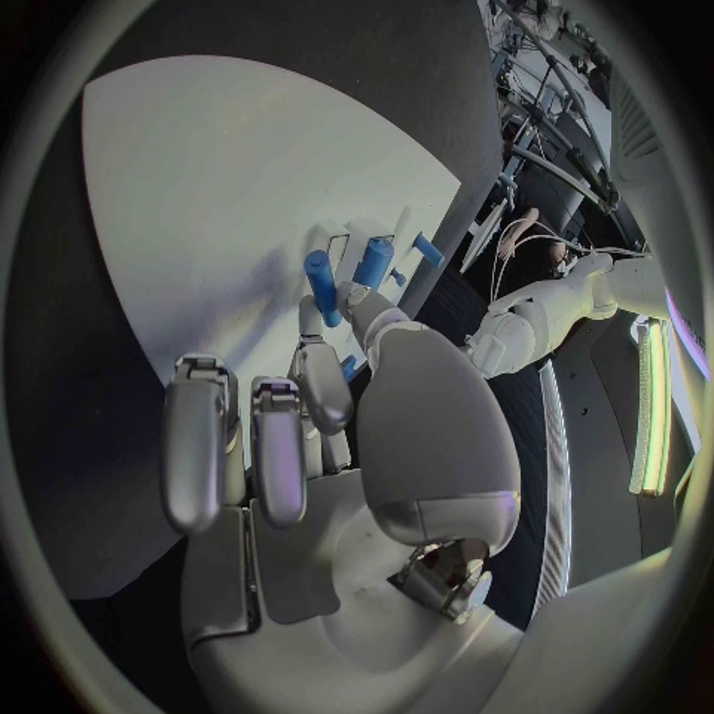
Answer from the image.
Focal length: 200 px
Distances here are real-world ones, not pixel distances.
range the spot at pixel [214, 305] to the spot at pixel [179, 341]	2.5 centimetres
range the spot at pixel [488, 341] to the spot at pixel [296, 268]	28.3 centimetres
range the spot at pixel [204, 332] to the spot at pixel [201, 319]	0.8 centimetres
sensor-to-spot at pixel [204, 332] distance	9.4 centimetres
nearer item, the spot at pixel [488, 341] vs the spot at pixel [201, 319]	the spot at pixel [201, 319]
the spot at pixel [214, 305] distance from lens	9.0 centimetres
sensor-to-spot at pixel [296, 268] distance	12.3 centimetres
